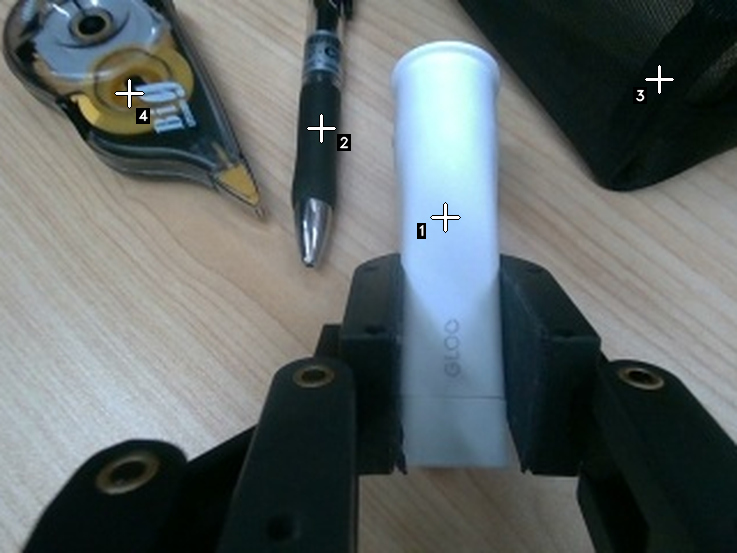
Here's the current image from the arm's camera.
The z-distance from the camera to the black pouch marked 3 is 11 cm.
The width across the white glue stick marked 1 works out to 2 cm.
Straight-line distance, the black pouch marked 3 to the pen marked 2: 8 cm.
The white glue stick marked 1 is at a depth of 10 cm.
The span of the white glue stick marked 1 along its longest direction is 9 cm.
